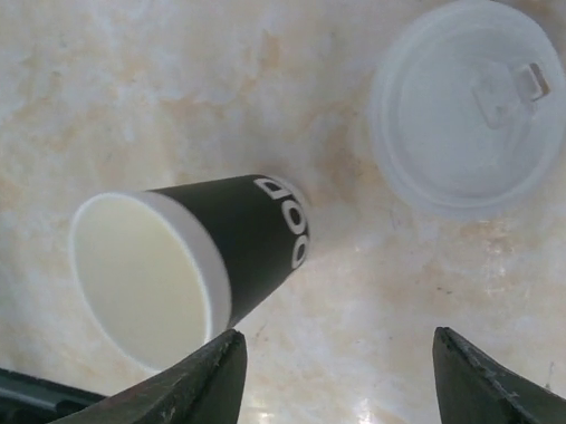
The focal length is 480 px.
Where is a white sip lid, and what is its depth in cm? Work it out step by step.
Location: (468, 106)
Opposite edges: (371, 89), (565, 128)
Size in pixels = √((565 - 371)² + (128 - 89)²) = 198 px
Physical size ≈ 9.5 cm
Distance = focal length · physical size / size in pixels = 480 · 9.5 / 198 = 23.0 cm
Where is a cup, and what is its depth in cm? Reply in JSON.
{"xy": [185, 250], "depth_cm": 19.1}
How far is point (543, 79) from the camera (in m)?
0.21
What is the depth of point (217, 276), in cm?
20.0
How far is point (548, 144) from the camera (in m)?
0.22
